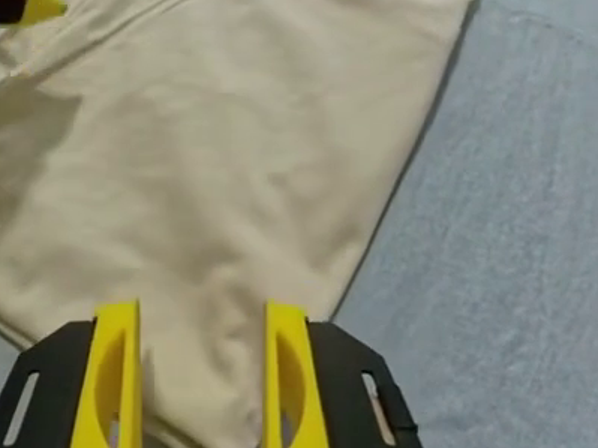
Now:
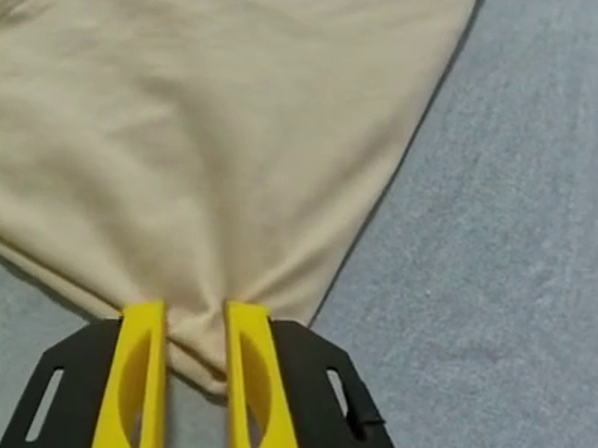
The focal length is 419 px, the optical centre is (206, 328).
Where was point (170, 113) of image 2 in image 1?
[158, 206]
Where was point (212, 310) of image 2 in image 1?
[200, 391]
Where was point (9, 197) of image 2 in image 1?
[18, 286]
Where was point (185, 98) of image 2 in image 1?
[171, 192]
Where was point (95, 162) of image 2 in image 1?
[91, 256]
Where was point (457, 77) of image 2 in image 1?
[430, 149]
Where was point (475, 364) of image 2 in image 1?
[445, 432]
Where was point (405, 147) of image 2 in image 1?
[375, 229]
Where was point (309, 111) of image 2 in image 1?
[282, 202]
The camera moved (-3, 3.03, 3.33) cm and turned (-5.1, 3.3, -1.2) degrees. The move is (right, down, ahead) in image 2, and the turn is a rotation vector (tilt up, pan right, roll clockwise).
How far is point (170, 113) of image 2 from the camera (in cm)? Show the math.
Same point in image 1: (158, 206)
Lens distortion: too large to triangulate
Depth ≈ 27.6 cm
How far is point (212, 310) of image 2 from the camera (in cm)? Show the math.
Same point in image 1: (200, 391)
Lens distortion: small
Corrected for the turn = (200, 391) rotated by (5.1, -3.3, 1.2) degrees = (175, 353)
Parallax in y = 353 - 310 = 43 px
Pixels from centre = 353 - 328 = 25 px
Depth = (focal length × move down - pixels from centre × move ahead) / parallax = (419 × 3.03 - 25 × 3.33) / 43 = (1269.57 - 83.25) / 43 = 1186.32 / 43 = 27.6 cm
